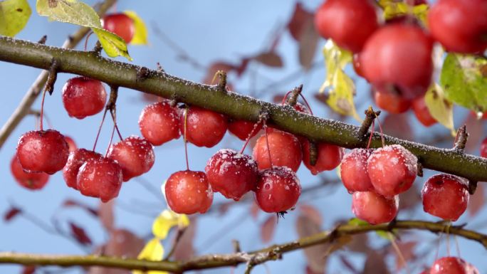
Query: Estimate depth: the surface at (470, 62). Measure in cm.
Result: Estimated at 30.9 cm.
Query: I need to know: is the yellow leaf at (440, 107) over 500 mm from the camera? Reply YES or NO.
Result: NO
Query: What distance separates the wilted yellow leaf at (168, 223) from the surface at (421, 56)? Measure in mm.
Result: Somewhere around 271 mm.
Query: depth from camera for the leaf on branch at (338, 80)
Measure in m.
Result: Estimated at 0.423 m.
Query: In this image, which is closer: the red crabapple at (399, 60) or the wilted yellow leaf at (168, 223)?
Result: It's the red crabapple.
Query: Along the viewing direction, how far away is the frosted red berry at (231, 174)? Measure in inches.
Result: It's 13.8 in away.
